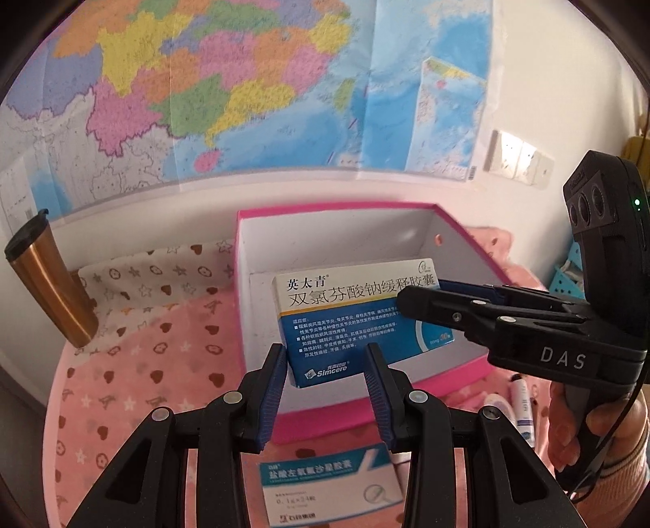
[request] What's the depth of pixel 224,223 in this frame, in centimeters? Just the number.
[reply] 32.4
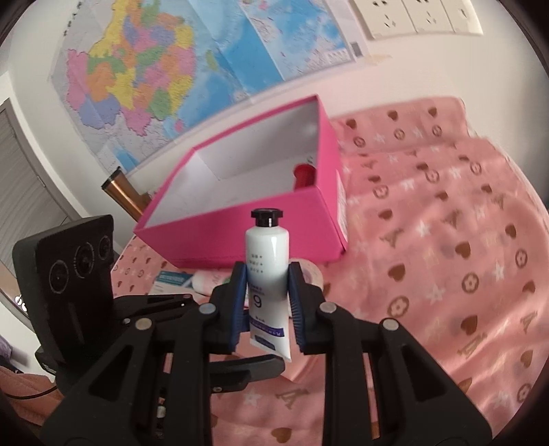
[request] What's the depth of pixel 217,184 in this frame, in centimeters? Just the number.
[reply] 48.9
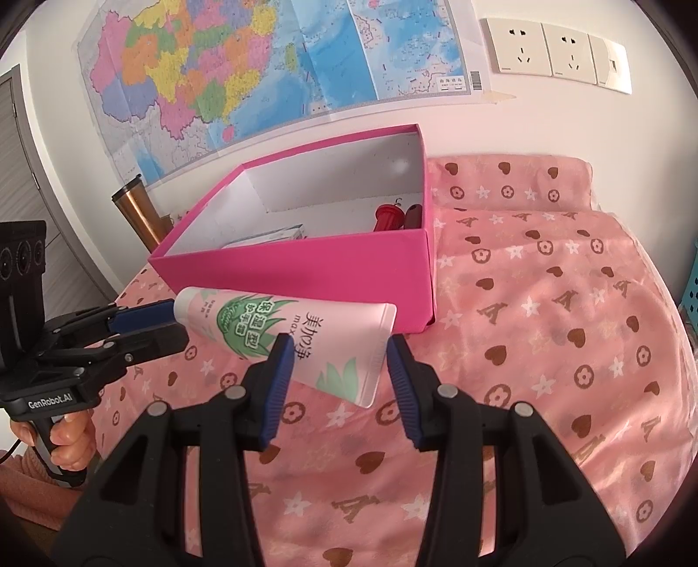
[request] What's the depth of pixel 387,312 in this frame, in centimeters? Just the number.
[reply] 13.0
